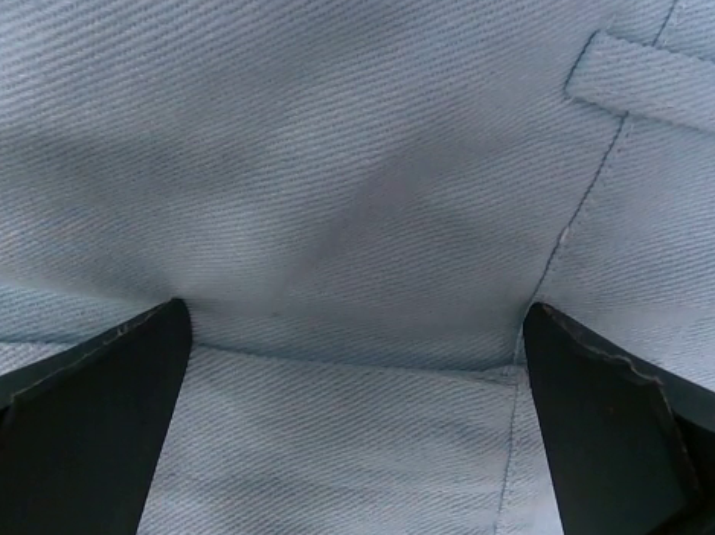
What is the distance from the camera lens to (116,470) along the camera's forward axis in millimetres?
112

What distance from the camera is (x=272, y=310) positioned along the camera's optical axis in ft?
0.481

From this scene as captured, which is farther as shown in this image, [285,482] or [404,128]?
[285,482]

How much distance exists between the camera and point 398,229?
133 millimetres

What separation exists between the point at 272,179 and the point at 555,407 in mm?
77

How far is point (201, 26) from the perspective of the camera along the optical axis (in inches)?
4.29

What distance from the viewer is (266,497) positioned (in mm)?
175

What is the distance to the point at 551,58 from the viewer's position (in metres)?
0.112

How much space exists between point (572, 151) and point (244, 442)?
115 millimetres

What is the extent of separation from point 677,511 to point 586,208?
0.072m

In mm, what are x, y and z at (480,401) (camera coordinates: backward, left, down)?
(-160, -33, 36)

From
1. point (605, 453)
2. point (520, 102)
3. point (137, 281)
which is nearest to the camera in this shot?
point (605, 453)

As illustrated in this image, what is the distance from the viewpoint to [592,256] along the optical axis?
0.137 meters

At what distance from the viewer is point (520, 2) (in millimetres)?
107

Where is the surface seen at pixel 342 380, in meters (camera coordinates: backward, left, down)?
(-0.158, 0.004, 0.030)

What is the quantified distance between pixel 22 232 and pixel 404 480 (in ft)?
0.388

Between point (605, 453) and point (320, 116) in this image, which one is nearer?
point (605, 453)

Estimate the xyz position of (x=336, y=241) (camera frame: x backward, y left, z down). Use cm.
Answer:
(-13.5, 0.5, -0.6)

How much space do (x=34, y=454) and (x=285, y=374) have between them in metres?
0.078

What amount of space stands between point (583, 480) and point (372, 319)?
60mm

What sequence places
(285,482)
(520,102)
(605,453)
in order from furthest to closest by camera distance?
(285,482) → (520,102) → (605,453)

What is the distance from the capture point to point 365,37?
11.1 centimetres

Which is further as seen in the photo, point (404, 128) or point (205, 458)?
point (205, 458)
